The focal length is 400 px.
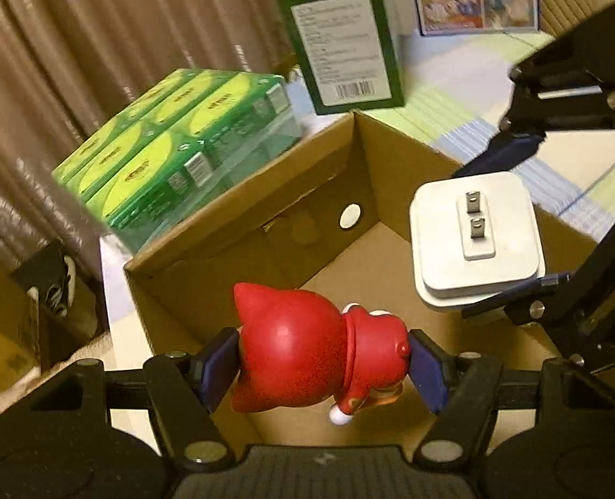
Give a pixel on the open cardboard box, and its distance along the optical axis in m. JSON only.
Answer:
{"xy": [249, 198], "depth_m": 0.283}

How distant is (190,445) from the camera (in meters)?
0.063

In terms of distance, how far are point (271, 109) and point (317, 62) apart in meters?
0.095

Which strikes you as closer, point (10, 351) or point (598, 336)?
point (598, 336)

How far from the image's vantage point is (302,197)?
31.0cm

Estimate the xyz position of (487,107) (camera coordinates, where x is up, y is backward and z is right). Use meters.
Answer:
(0.184, -0.462, 0.232)

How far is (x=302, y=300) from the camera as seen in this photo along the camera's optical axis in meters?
0.141

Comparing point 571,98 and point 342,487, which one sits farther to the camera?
point 571,98

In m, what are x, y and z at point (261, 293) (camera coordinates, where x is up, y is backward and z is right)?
(-0.016, -0.151, -0.017)

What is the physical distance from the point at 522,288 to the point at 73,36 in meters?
1.374

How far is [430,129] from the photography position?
0.463 m

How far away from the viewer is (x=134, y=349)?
0.378 m

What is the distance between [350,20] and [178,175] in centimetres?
26.7

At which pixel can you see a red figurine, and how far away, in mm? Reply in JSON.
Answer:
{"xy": [319, 349], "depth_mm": 131}

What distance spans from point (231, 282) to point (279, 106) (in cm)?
24.2

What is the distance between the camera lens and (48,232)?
1.389m

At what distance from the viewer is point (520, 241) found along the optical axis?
0.568ft

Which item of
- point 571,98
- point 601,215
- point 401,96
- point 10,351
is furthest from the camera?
point 10,351

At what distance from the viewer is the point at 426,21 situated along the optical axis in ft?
1.978
